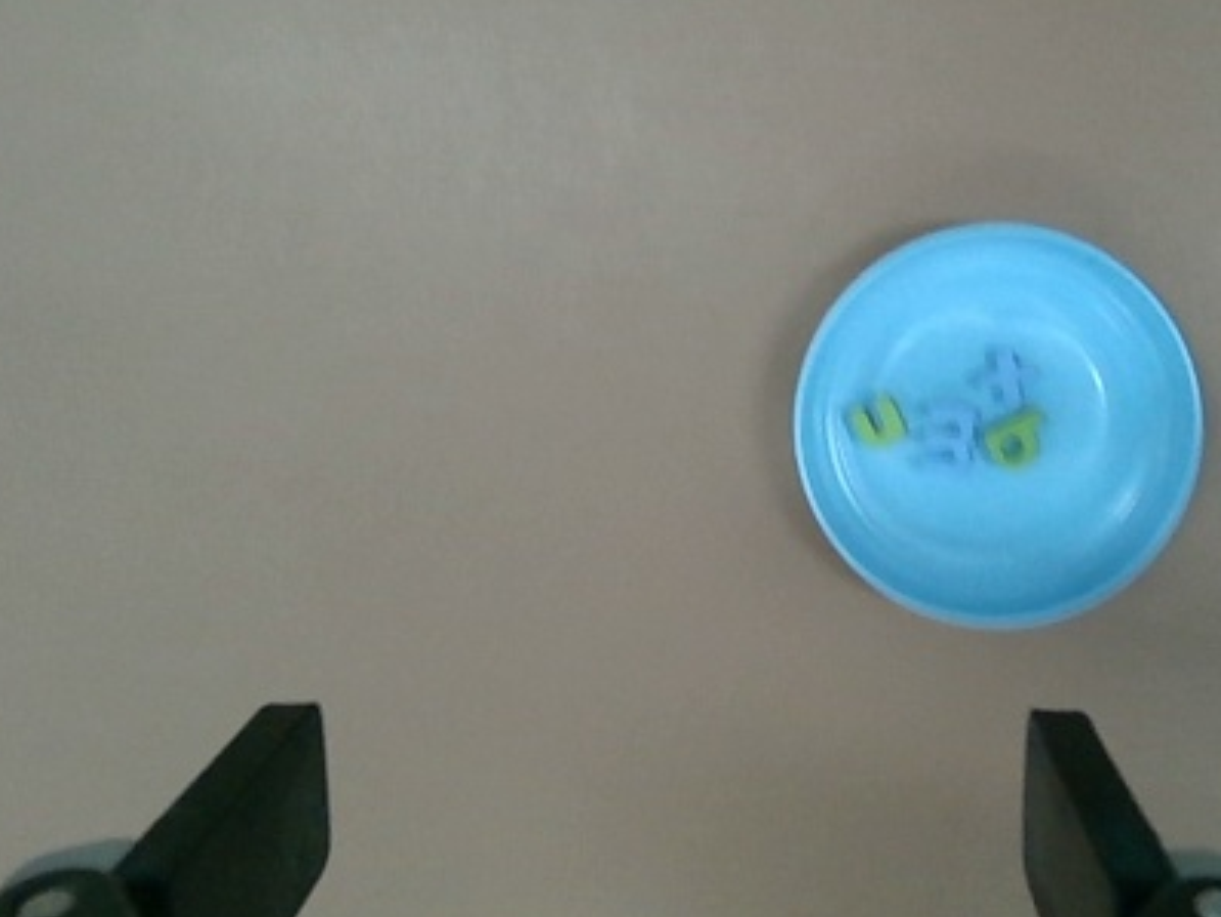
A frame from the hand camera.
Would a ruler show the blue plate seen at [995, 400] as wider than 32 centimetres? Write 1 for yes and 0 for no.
0
